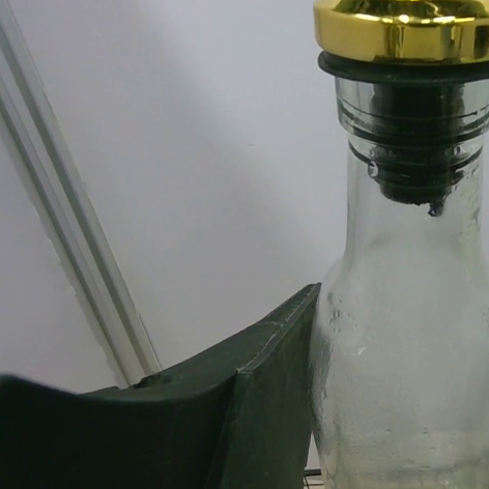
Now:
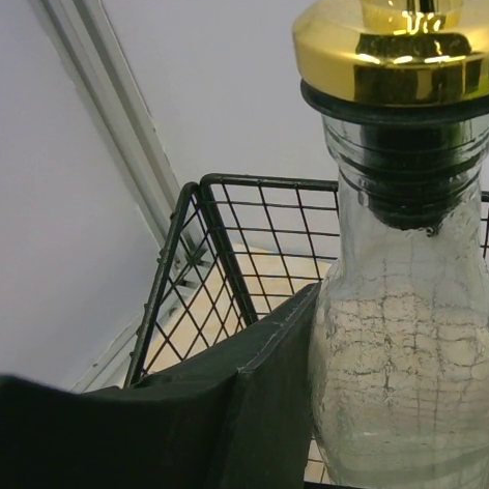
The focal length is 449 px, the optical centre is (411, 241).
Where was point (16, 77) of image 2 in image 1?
[78, 382]
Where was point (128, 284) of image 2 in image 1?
out of view
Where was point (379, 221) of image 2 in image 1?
moved
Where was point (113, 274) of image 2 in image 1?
out of view
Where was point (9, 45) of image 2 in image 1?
[77, 361]
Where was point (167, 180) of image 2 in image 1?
hidden
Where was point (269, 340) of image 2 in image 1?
on the gripper
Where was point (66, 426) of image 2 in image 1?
on the gripper
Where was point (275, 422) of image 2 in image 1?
on the gripper
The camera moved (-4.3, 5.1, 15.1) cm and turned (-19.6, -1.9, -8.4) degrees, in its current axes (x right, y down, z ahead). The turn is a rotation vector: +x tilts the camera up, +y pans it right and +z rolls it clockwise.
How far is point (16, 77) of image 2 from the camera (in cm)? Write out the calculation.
Match in image 1: (78, 382)
Lens distortion: too large to triangulate
Depth by eye ≈ 30.9 cm
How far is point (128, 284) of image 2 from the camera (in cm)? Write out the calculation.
Match in image 1: out of view, so can't triangulate
Depth by eye ≈ 43.9 cm
